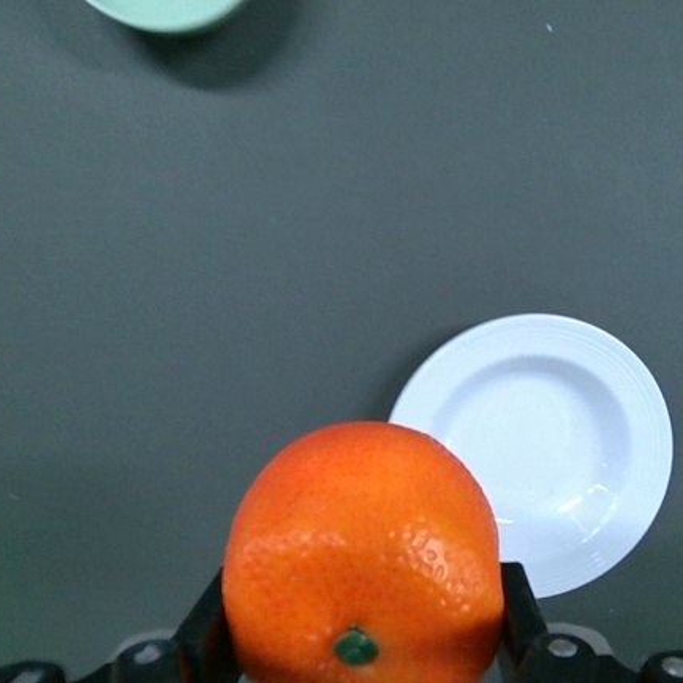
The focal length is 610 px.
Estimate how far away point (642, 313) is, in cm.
47.7
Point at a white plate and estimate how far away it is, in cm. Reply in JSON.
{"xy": [546, 407], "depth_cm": 47.5}
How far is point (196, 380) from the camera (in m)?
0.450
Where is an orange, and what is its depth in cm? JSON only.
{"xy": [364, 588], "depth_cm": 12.3}
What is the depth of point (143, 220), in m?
0.426
